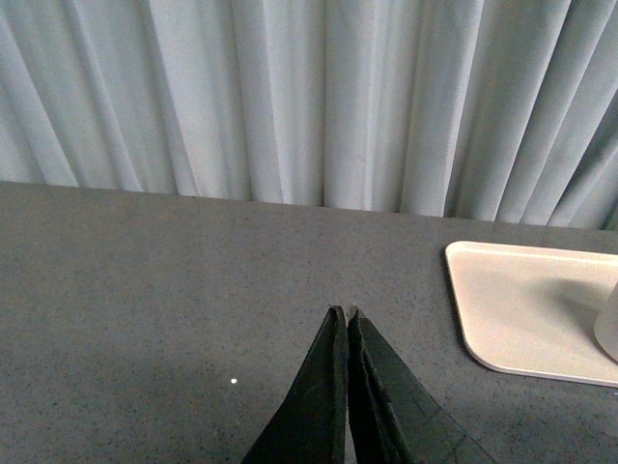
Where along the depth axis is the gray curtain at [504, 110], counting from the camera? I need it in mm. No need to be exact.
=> 529
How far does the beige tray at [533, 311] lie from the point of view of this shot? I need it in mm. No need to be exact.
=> 448
